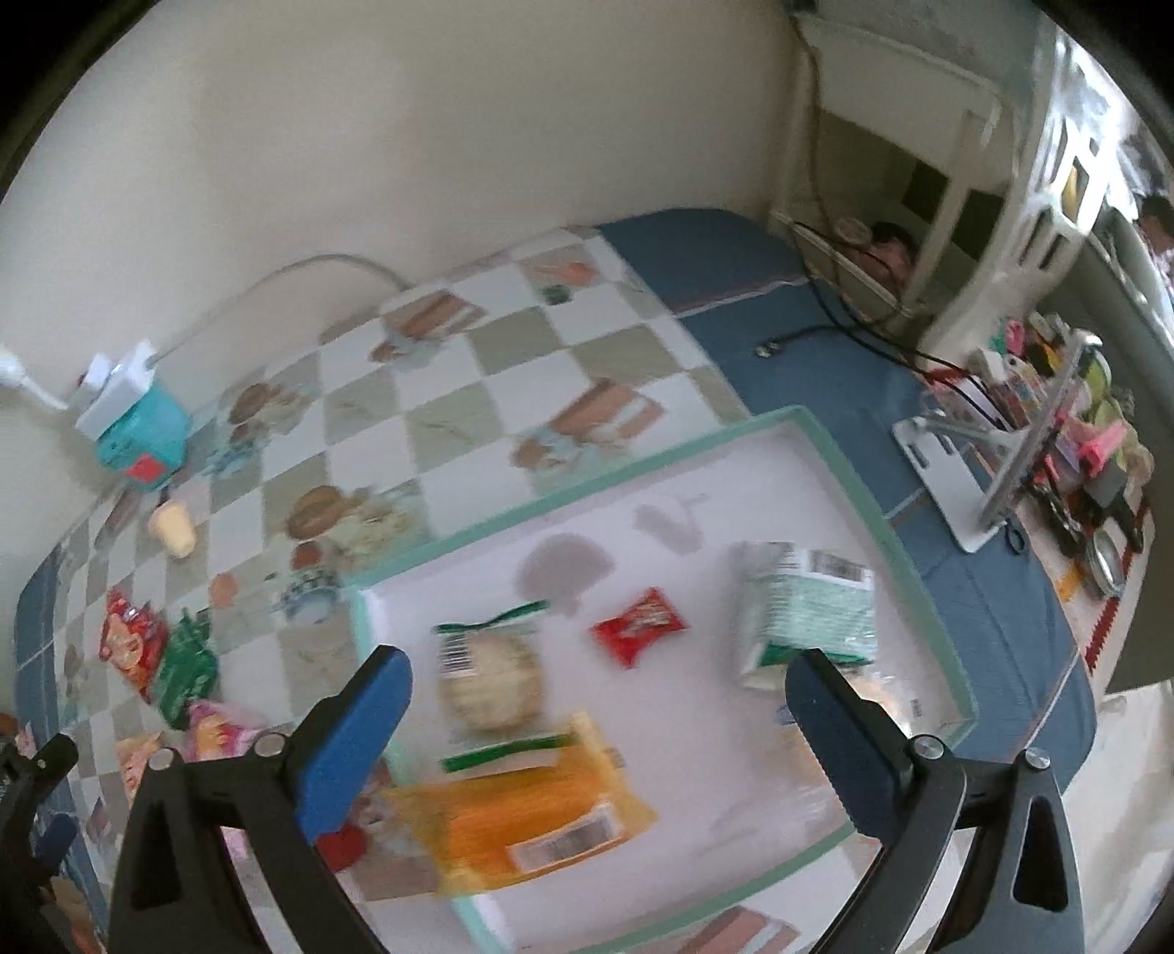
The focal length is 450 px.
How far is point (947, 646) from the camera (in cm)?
19.3
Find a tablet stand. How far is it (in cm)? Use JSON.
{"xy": [957, 486], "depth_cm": 26.4}
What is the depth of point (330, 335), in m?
0.349
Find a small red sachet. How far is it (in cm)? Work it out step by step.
Position in the image: (639, 624)
Edges: (606, 651), (670, 603)
Size in the image = sqrt((670 - 606)**2 + (651 - 603)**2) = 80 px
True size ~ 4.2 cm
Depth = focal length * true size / size in the image = 450 * 4.2 / 80 = 23.6 cm
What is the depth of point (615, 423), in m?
0.292
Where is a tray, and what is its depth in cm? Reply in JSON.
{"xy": [866, 500], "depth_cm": 23.3}
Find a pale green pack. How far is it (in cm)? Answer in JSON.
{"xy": [808, 617], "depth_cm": 18.7}
